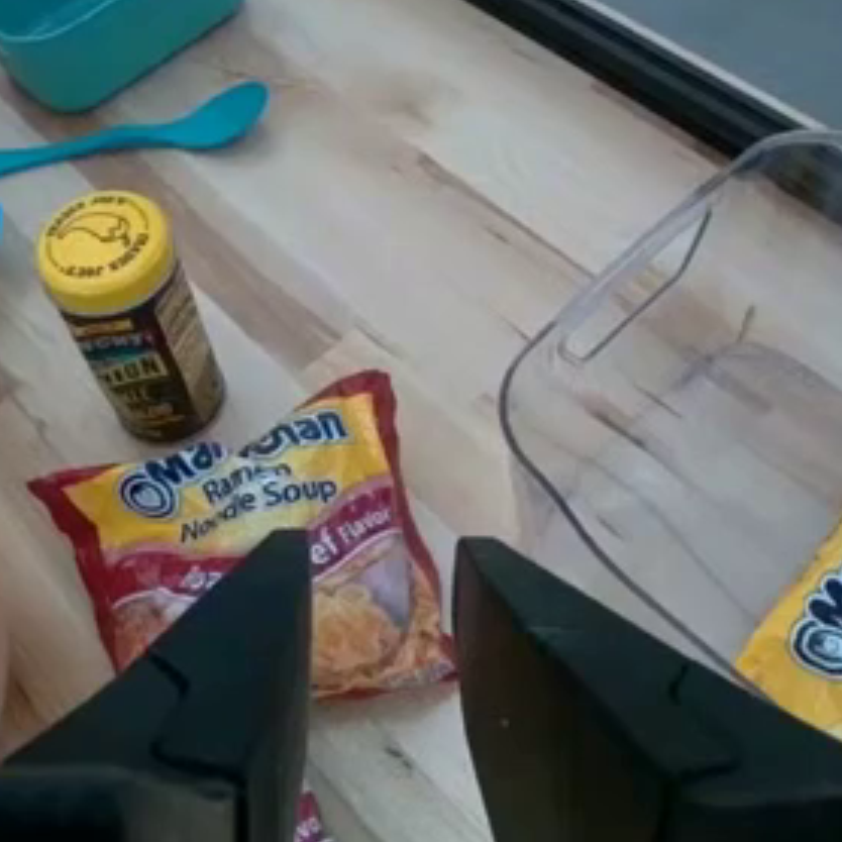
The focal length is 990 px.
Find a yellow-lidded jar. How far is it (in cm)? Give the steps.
Position in the image: (107, 261)
Opposite edges: (75, 338), (192, 296)
Span in the image = sqrt((192 - 75)^2 + (338 - 296)^2) = 124 px
True span: about 4.5 cm
Distance = focal length * true span / span in the image = 990 * 4.5 / 124 = 35.9 cm
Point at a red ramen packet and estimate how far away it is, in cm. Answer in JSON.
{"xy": [162, 519], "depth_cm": 35.1}
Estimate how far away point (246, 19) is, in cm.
56.1
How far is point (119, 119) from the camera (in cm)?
53.3
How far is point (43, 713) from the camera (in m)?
0.371
